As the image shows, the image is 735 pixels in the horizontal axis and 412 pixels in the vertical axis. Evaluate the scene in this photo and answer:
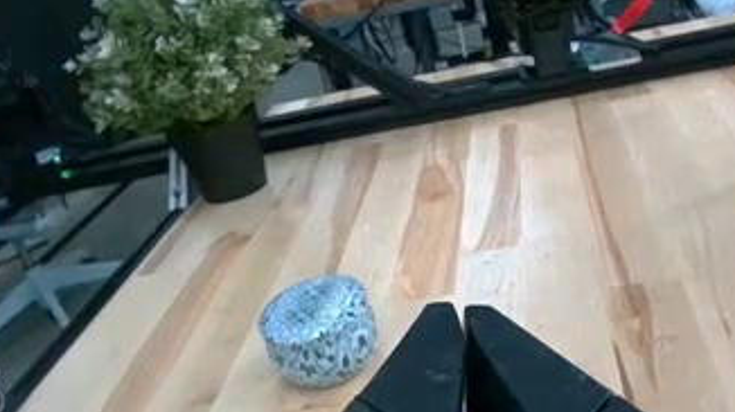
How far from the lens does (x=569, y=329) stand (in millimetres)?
394

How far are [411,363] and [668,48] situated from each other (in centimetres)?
72.7

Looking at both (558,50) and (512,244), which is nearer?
(512,244)

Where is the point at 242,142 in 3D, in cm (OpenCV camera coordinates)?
(-11.3, -5.8, 68.1)

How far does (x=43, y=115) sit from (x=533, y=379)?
88.6 centimetres

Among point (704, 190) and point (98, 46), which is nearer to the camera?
point (704, 190)

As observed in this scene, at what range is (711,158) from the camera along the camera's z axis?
52.8 cm

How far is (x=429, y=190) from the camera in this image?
2.002ft

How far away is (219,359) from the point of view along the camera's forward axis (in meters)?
0.46

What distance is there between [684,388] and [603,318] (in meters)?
0.07

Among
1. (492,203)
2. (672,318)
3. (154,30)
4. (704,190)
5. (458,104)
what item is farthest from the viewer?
(458,104)

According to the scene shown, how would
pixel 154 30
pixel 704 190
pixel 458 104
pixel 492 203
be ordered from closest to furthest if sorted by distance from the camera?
pixel 704 190, pixel 492 203, pixel 154 30, pixel 458 104

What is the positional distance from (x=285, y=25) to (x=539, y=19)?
0.810 feet

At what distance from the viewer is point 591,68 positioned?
28.35 inches

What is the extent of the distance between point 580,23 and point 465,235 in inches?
13.61

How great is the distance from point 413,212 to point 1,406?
311mm

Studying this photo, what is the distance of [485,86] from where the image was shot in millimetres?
753

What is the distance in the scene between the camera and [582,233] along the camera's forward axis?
0.48 meters

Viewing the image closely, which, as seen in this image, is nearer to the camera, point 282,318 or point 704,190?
point 282,318

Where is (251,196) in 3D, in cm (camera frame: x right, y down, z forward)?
(-10.8, -0.8, 70.1)

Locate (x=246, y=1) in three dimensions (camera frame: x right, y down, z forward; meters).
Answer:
(-0.101, -0.174, 0.633)

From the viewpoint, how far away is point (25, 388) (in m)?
0.49

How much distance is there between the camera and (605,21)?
76.9 cm
